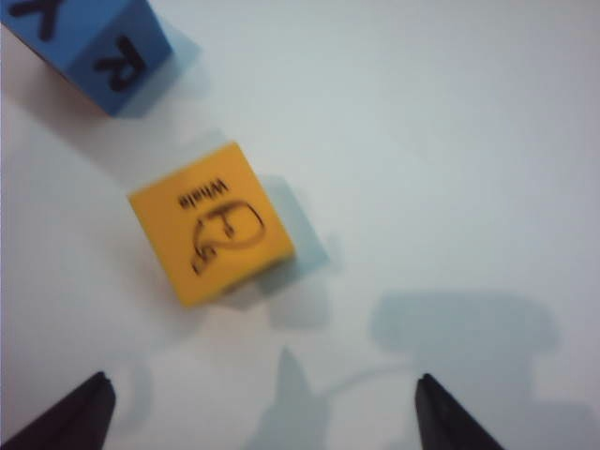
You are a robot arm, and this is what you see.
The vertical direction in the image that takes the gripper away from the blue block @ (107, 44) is down.
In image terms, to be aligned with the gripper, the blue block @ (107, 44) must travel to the right.
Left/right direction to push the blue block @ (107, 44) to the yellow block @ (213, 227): right.
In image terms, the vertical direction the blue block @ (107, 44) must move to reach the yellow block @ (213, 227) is down.
